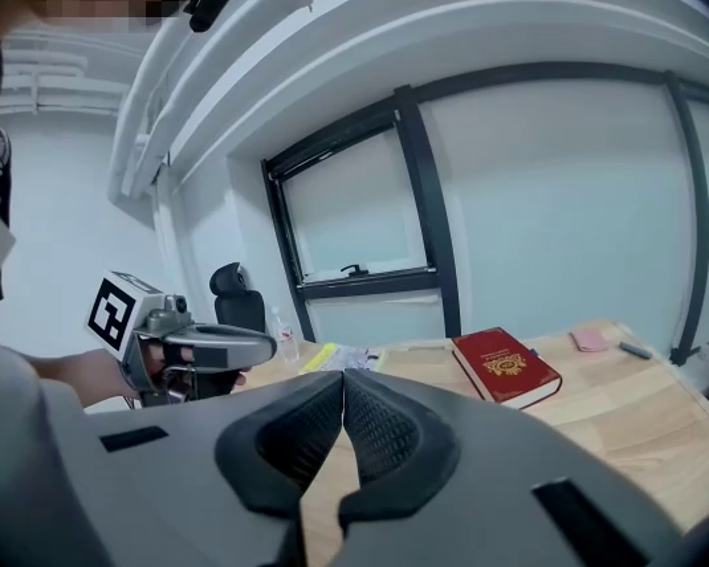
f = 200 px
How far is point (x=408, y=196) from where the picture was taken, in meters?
approximately 0.916 meters
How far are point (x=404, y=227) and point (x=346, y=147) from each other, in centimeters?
approximately 52.2 centimeters
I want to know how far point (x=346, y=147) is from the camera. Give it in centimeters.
approximately 91.3 centimeters
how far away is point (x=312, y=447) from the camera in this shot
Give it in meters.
approximately 0.076 meters
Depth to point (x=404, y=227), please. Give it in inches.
approximately 38.3 inches
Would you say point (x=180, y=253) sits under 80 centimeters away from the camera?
no
